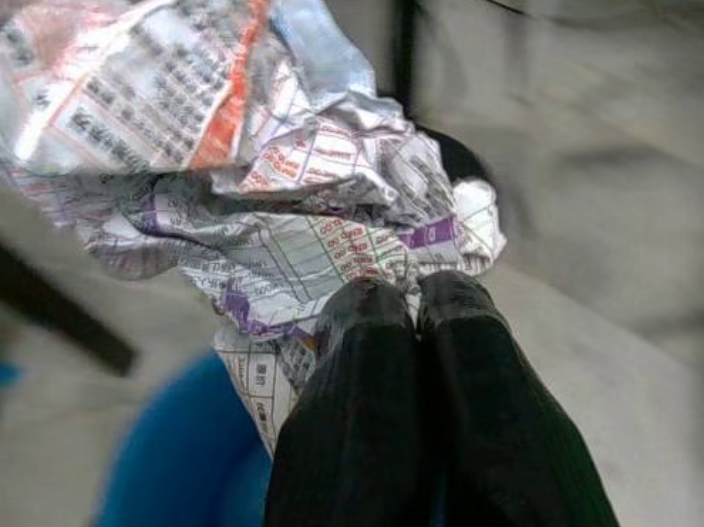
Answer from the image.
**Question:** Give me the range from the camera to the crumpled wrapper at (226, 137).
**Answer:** ~10.5 cm

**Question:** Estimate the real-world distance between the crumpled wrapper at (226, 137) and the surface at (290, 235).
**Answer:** ~2.1 cm

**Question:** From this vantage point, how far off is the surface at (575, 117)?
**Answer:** ~89.7 cm

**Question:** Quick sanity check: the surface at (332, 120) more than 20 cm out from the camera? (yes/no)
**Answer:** no

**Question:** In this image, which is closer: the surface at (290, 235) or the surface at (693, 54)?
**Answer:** the surface at (290, 235)

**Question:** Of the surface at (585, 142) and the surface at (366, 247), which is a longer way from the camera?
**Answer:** the surface at (585, 142)

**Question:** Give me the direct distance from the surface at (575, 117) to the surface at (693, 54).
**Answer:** ~24.8 cm

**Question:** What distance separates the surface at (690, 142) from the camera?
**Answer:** ~87.0 cm

